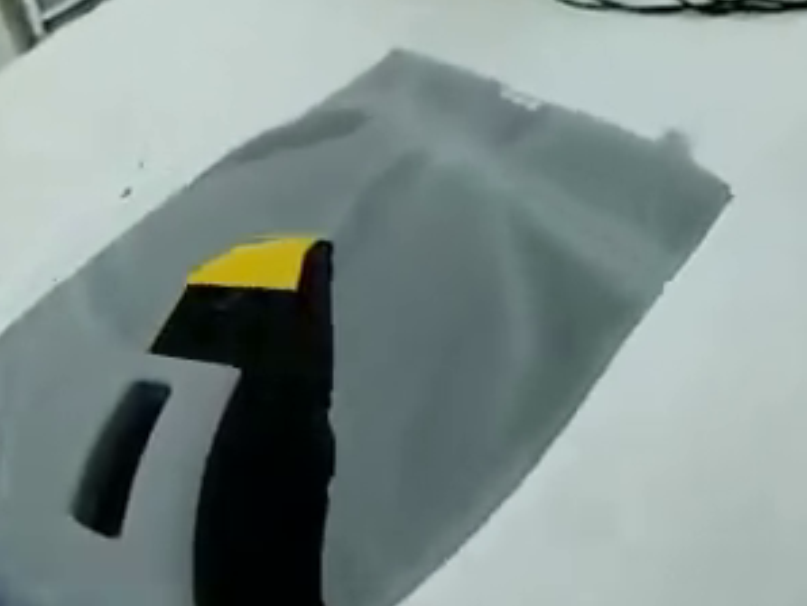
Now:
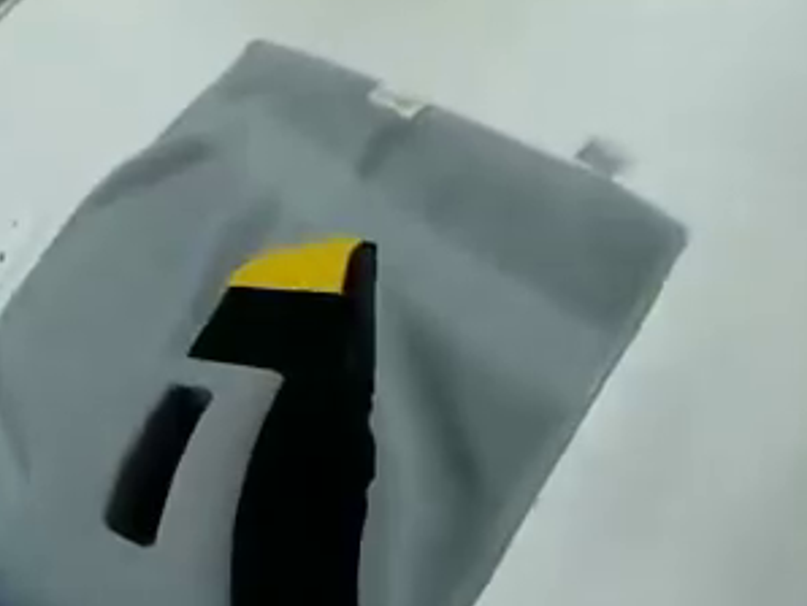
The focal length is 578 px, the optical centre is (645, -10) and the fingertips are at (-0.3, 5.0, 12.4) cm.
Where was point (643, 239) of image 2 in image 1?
[699, 193]
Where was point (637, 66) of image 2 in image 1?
[705, 88]
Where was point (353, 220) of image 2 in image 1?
[488, 175]
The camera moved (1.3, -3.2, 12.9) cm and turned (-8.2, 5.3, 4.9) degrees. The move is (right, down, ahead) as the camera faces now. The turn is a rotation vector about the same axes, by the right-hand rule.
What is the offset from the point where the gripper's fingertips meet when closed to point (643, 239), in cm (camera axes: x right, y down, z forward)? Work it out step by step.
Match in image 1: (699, 193)
Lens distortion: noticeable, but triangulation still works here
Without the rotation = (699, 193) rotated by (8.2, -5.3, -4.9) degrees = (657, 100)
Shift in y = 100 - 239 = -139 px
Pixels from centre = 100 - (-10) = 110 px
Depth = (focal length * move down - pixels from centre * move ahead) / shift = (578 * (-3.2) - 110 * 12.9) / (-139) = (-1849.6 - 1419) / (-139) = -3268.6 / (-139) = 23.5 cm
Right of the camera: about -0.1 cm
Down from the camera: about 10.9 cm
Offset = (right, down, depth) - fingertips = (-0.1, 10.9, 23.5) - (-0.3, 5.0, 12.4) = (0.2, 5.9, 11.1) cm
Would the fingertips close on that exact spot? no
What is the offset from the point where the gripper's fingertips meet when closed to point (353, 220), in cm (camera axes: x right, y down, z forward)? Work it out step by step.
Match in image 1: (488, 175)
Lens distortion: too large to triangulate
Estimated depth: about 24.2 cm
Right of the camera: about -14.4 cm
Down from the camera: about 11.4 cm
Offset = (right, down, depth) - fingertips = (-14.4, 11.4, 24.2) - (-0.3, 5.0, 12.4) = (-14.1, 6.4, 11.8) cm
Would the fingertips close on that exact spot? no
